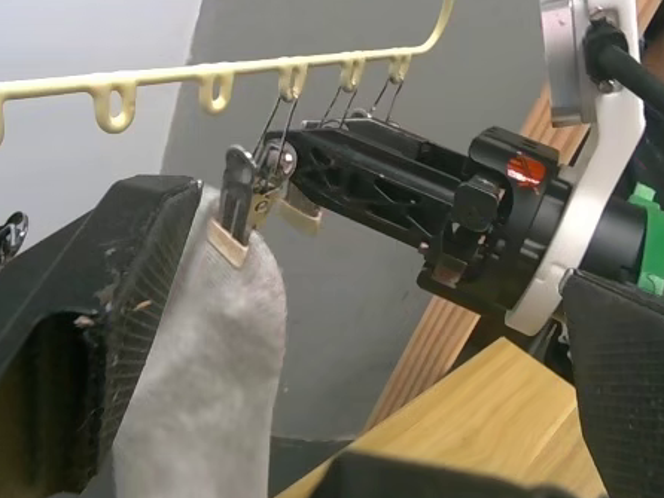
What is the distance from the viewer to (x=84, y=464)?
0.074 m

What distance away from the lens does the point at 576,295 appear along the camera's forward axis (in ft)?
0.347

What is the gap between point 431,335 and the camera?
2.604ft

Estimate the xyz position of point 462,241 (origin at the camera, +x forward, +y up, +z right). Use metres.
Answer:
(0.171, 0.002, 0.038)

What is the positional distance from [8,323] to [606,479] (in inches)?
3.21

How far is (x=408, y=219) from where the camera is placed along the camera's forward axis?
0.175 meters

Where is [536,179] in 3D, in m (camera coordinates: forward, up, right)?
(0.168, 0.020, 0.060)

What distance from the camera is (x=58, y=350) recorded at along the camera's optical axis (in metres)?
0.064

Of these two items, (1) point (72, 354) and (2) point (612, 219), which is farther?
(2) point (612, 219)

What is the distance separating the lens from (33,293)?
64 mm

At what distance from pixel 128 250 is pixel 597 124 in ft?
0.466

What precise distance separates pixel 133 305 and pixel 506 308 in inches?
5.37

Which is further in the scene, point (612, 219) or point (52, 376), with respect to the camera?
point (612, 219)

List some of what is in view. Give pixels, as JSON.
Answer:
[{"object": "grey sock", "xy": [200, 411]}, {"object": "clip", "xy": [237, 210]}]

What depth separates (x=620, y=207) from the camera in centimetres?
17.2

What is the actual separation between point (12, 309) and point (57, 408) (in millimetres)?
13

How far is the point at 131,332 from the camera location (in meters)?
0.072
